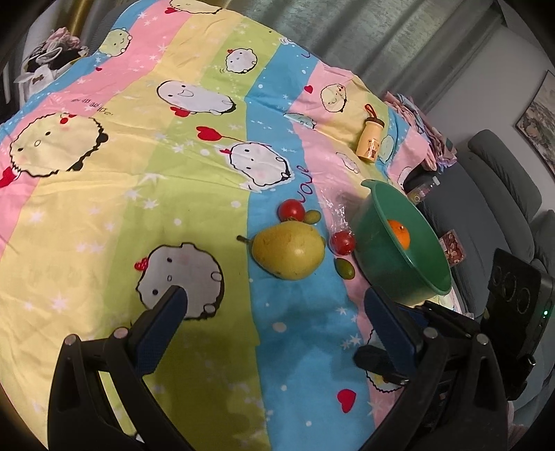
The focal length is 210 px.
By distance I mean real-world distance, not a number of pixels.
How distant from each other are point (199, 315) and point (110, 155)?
0.193 metres

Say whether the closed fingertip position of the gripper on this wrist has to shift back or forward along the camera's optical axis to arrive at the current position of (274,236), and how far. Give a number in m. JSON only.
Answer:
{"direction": "forward", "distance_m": 0.051}

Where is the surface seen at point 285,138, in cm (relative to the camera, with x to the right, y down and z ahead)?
(1.5, -17.8, 40.1)

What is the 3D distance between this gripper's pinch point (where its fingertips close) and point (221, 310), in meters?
0.057

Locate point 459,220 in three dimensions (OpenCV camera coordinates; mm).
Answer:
(739, -26, 638)

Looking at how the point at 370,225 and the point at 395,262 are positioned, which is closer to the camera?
the point at 395,262

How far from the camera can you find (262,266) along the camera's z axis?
18.8 cm

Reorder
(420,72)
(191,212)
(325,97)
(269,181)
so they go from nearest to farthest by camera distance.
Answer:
(191,212), (269,181), (325,97), (420,72)

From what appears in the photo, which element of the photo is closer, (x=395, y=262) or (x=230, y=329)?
(x=230, y=329)

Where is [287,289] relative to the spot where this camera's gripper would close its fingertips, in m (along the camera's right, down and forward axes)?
(0.009, 0.024, 0.066)

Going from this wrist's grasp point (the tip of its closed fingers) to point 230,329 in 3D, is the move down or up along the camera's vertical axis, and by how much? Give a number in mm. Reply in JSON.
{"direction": "down", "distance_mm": 43}

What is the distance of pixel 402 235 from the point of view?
30.1cm

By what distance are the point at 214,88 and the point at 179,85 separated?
0.348 ft

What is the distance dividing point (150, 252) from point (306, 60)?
1.947 feet

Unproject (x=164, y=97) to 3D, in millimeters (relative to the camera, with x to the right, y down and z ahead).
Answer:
(-200, -228, 284)

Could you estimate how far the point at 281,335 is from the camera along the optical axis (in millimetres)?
160

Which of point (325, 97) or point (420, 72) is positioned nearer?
point (325, 97)

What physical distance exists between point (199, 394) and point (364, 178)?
522mm

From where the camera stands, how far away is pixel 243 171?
0.267m

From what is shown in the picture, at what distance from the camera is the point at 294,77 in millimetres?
453

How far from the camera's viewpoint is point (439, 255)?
30.3cm

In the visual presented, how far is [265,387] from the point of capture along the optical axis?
0.412 feet

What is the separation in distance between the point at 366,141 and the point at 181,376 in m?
0.666

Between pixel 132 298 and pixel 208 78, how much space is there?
0.495 m

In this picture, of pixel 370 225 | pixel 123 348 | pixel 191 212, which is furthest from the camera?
pixel 370 225

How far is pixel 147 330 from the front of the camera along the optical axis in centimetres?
6.6

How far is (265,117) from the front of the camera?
1.397 feet
